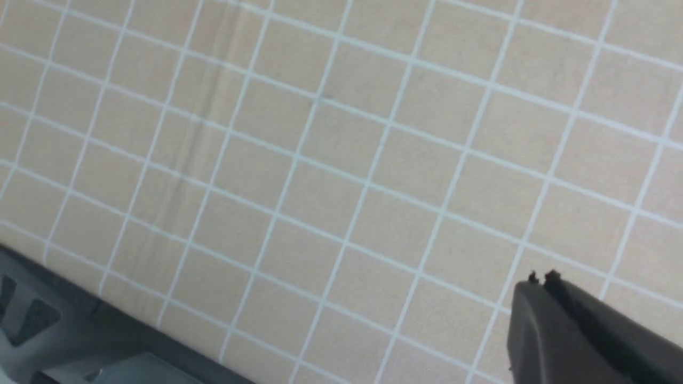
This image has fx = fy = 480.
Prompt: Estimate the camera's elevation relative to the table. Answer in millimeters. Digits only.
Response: 291

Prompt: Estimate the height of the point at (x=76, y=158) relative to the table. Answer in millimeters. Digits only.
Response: 0

